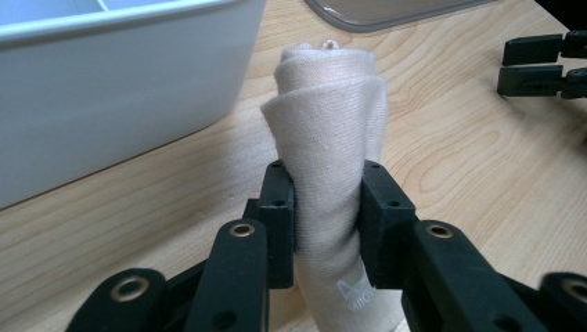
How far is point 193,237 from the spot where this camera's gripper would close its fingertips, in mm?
60

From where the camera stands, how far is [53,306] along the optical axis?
0.105 meters

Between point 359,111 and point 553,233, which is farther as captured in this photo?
point 553,233

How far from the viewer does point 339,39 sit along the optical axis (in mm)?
227

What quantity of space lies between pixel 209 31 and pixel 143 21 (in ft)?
0.073

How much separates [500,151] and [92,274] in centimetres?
25.8

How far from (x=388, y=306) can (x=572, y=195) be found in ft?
0.719

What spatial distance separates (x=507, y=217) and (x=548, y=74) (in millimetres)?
122

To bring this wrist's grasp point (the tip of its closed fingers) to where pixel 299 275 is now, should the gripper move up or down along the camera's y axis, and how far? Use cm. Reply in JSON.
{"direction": "down", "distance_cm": 2.8}

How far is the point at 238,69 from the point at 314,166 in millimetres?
69

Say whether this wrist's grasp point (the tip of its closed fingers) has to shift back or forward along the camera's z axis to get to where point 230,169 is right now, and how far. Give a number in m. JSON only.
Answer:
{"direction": "forward", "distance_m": 0.036}

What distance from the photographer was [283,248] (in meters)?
0.078

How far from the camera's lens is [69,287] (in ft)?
0.357

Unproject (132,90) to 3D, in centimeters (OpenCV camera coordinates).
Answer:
(-5.3, -2.5, 9.7)

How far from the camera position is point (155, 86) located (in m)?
0.102

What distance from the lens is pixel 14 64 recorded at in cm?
6.7

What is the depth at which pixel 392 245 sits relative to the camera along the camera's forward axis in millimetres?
75

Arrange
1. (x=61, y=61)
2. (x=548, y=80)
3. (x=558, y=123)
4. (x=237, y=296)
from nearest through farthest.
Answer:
(x=237, y=296), (x=61, y=61), (x=548, y=80), (x=558, y=123)

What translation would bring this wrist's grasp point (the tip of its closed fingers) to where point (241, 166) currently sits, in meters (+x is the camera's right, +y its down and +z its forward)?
(-0.036, -0.007, 0.039)

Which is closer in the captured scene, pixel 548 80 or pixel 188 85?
pixel 188 85

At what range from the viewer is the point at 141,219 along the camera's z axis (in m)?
0.127

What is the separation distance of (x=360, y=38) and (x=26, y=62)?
216 millimetres

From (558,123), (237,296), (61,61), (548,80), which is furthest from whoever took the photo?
(558,123)

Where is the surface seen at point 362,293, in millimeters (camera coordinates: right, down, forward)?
(21, 39, 92)

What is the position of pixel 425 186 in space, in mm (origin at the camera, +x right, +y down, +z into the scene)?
(80, 12, 183)

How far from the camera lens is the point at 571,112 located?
0.923 ft

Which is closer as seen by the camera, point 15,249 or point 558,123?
point 15,249
